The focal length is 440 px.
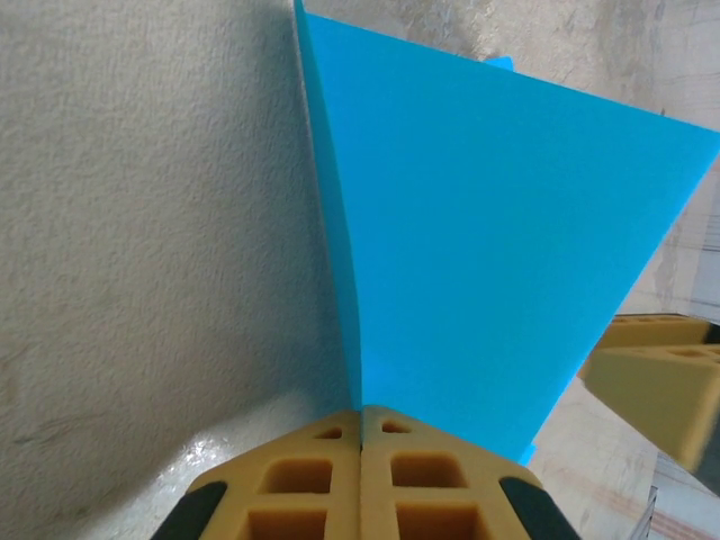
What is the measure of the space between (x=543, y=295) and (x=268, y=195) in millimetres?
78

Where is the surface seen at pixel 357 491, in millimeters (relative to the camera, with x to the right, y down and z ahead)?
(0, 31, 61)

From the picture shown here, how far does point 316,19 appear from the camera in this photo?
0.299 feet

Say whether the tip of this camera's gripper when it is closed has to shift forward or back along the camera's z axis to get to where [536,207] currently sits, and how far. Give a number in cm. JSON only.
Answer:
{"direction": "forward", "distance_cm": 1.9}

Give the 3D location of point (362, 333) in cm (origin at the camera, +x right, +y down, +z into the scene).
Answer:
(0.2, 1.6, 10.8)

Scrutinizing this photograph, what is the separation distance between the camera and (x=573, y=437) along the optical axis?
0.290 metres

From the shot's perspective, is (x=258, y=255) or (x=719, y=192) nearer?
(x=258, y=255)

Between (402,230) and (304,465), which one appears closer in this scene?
(304,465)

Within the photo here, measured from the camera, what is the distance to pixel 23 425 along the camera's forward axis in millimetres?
69

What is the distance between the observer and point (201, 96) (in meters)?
0.080

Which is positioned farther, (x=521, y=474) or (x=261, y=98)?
(x=261, y=98)

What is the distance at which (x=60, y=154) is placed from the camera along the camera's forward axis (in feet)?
0.219

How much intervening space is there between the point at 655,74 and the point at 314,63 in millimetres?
289

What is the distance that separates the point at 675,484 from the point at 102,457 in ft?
2.627

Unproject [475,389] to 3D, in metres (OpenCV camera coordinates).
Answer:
(0.033, 0.034, 0.120)

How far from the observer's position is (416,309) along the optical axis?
0.110 metres

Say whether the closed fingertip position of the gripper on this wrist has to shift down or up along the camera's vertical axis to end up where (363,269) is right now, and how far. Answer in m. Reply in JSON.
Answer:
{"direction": "up", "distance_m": 0.034}

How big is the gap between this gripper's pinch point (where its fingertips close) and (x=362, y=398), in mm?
18

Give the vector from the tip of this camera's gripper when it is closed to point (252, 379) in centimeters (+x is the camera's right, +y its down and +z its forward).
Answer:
(-2.4, -0.9, 0.5)

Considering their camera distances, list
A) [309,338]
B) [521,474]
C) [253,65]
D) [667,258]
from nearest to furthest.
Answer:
[521,474] < [253,65] < [309,338] < [667,258]

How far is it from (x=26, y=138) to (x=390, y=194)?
69mm

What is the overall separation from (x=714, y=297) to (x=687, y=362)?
0.586 metres

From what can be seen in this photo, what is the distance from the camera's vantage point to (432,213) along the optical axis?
0.350 feet

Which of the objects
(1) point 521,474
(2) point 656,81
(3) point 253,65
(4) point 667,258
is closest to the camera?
(1) point 521,474

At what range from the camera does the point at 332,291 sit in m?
0.112

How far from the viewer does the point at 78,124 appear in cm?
6.8

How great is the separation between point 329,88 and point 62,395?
77 mm
